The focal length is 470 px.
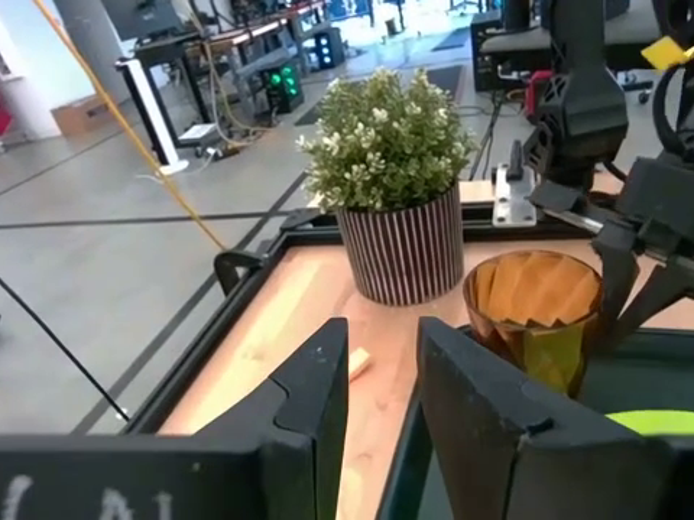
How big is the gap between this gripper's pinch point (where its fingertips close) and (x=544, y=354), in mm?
232

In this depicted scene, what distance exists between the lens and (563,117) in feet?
1.542

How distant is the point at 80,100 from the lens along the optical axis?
237.86 inches

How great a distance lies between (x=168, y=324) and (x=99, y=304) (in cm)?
57.6

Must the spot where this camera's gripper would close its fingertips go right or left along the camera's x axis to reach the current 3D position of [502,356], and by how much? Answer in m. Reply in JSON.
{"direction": "right", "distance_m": 0.096}

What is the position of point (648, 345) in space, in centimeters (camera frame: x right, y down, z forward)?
(25.0, 7.1, 38.7)

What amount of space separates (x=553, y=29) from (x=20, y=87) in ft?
23.574

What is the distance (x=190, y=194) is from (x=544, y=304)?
3.562 metres

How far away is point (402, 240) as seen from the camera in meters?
0.470

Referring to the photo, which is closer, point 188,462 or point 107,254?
point 188,462

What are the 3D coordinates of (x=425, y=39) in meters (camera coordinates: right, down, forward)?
(0.950, -2.666, 5.667)

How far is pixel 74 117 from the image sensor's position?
5.979 m

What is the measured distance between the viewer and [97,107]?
19.747ft

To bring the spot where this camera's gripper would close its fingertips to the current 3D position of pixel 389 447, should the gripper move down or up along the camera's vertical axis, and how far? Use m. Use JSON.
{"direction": "down", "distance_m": 0.130}

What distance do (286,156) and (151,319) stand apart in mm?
2062

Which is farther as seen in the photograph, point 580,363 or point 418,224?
point 418,224

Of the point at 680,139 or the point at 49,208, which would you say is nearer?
the point at 680,139

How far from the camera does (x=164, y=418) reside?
17.46 inches

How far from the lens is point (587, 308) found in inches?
13.32

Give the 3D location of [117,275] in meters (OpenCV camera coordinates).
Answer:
(-1.351, 0.089, 2.732)

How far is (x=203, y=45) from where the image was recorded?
4426 millimetres

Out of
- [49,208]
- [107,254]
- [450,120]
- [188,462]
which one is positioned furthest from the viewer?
[49,208]

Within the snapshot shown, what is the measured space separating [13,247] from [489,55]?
3762 millimetres

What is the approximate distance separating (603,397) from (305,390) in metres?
0.370

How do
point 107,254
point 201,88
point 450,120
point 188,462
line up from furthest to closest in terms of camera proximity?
1. point 201,88
2. point 107,254
3. point 450,120
4. point 188,462

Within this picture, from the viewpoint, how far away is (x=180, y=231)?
121.48 inches

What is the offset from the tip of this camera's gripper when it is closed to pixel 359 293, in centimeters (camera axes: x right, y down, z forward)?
(0.5, 2.0, 44.7)
